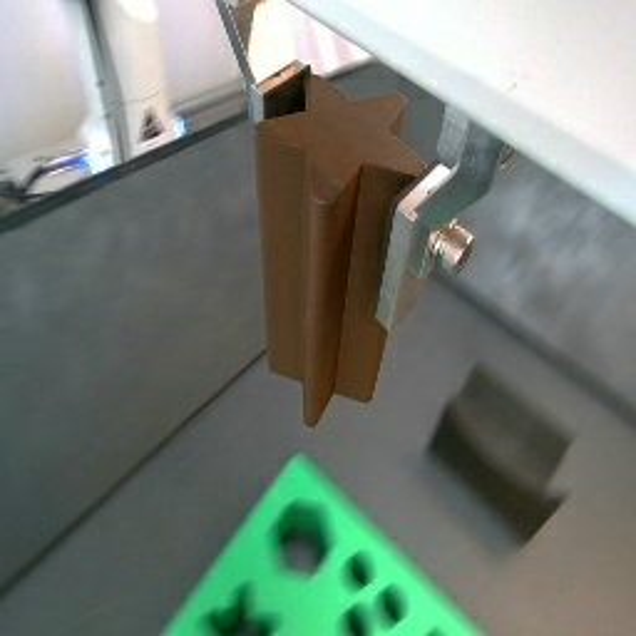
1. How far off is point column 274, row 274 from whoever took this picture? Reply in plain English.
Roughly 0.145 m from the viewpoint.
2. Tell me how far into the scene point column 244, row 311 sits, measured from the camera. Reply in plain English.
About 0.486 m.
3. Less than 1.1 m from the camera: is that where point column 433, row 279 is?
yes
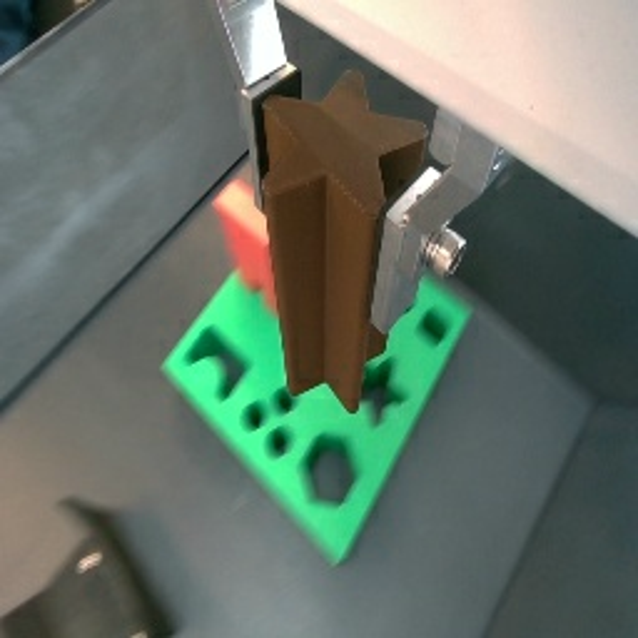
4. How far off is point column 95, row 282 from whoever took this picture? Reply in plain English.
Roughly 0.482 m from the viewpoint.
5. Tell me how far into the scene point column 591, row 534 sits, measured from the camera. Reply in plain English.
About 0.341 m.
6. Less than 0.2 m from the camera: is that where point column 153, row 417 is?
no
